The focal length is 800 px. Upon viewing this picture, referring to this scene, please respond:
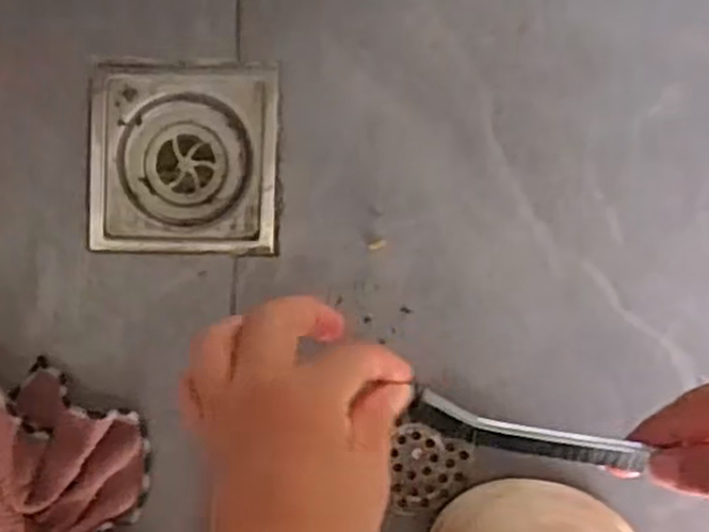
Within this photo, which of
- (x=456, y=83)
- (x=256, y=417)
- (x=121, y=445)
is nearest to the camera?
(x=256, y=417)

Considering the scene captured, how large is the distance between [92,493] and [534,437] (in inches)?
8.66

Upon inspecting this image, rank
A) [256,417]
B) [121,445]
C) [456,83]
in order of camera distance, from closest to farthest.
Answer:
1. [256,417]
2. [121,445]
3. [456,83]

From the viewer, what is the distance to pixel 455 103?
44.3 centimetres

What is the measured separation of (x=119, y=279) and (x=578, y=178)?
24.4 cm

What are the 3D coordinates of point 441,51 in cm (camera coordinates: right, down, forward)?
(4.3, -11.1, 44.4)

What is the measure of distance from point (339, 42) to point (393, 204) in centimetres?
8.9

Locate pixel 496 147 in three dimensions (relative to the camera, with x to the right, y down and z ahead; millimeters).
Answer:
(70, -60, 441)

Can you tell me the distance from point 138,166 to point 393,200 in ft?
0.453

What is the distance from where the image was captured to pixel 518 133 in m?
0.443

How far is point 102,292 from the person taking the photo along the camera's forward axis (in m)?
0.413

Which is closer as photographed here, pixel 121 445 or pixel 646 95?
pixel 121 445

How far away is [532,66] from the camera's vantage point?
17.68 inches

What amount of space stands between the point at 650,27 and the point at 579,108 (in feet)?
0.178

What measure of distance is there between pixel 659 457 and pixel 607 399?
0.268 ft

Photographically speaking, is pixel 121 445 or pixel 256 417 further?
pixel 121 445

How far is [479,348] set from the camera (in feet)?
1.426

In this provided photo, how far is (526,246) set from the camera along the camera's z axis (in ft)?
1.439

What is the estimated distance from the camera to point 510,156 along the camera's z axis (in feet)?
1.446

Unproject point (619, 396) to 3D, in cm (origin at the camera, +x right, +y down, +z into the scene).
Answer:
(13.5, 6.9, 44.2)

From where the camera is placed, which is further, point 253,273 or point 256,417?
point 253,273

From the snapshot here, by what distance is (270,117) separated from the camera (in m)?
0.426

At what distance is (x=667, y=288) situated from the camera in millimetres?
450
